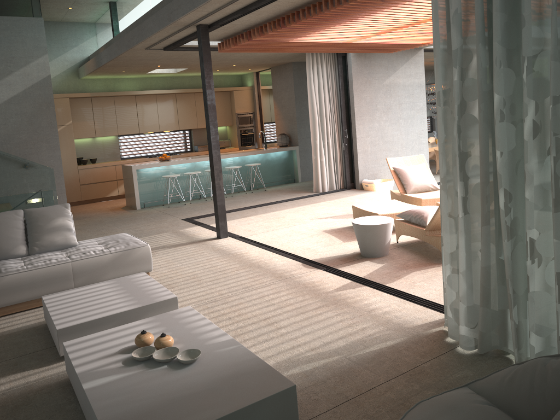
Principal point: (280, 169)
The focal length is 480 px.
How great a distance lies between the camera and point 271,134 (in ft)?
48.6

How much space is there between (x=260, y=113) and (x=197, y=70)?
2.41 metres

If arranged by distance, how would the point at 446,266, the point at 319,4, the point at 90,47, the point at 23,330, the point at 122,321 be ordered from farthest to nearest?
the point at 90,47
the point at 319,4
the point at 23,330
the point at 122,321
the point at 446,266

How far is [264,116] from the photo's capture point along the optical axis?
46.0 ft

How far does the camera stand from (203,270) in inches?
211

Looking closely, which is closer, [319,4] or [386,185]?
[319,4]

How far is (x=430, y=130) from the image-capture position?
18626 mm

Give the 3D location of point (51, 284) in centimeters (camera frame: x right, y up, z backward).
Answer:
(-219, -110, -462)

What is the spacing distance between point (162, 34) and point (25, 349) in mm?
4681

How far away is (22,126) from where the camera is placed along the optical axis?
8.71m

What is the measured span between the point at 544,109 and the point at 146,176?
860 cm

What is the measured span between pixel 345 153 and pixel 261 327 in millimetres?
6839

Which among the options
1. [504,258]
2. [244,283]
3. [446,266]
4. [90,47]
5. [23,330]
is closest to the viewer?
[504,258]

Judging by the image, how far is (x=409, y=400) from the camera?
2670 millimetres

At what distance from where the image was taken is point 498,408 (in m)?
1.83

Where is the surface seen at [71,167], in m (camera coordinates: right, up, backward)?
(-4.77, 0.05, -11.08)

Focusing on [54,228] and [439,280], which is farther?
[54,228]

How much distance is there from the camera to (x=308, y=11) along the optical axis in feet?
18.9

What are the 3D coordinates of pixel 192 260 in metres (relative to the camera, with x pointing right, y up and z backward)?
(-1.06, -1.09, -5.84)

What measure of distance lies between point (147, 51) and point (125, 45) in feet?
1.37

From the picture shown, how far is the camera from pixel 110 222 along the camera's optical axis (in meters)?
8.75

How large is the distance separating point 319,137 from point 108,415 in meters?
8.16

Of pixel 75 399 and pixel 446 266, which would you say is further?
pixel 446 266
